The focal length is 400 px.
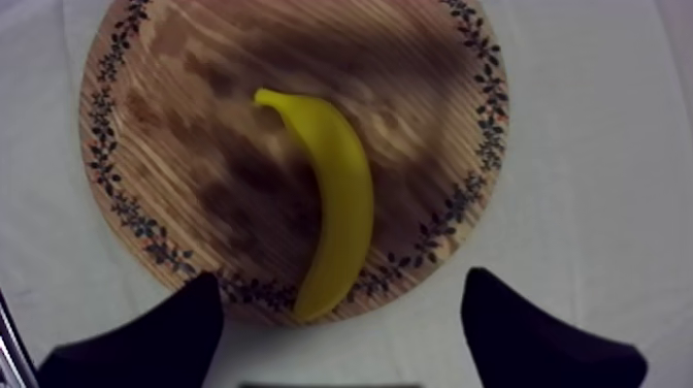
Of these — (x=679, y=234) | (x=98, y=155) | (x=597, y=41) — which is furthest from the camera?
(x=679, y=234)

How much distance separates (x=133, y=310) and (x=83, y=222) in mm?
74

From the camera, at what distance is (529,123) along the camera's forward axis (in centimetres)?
27.7

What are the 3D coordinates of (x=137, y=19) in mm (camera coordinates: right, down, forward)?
(-154, -123, 230)

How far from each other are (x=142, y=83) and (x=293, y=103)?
4.33 inches

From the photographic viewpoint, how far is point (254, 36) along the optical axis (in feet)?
0.810

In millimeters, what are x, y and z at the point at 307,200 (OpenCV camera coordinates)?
(-33, 4, 261)

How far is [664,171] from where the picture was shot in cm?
30.1

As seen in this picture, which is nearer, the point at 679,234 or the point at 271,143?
the point at 271,143

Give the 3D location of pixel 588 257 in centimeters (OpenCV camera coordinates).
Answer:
(19.5, 5.3, 29.6)

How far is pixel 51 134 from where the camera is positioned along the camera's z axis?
0.230 m

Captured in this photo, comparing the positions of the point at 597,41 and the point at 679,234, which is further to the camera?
the point at 679,234

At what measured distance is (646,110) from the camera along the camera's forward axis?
29.1cm

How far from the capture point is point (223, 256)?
0.829 ft

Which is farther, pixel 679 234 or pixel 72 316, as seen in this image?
pixel 679 234

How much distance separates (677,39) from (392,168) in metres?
0.333

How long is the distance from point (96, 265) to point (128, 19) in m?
0.179

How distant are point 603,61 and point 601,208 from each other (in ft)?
0.413

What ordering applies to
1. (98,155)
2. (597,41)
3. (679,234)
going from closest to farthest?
1. (98,155)
2. (597,41)
3. (679,234)

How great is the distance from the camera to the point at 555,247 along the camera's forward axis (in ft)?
0.952

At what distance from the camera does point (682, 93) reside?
0.972 feet

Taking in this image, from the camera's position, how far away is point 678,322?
327mm

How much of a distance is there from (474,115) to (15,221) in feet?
1.179
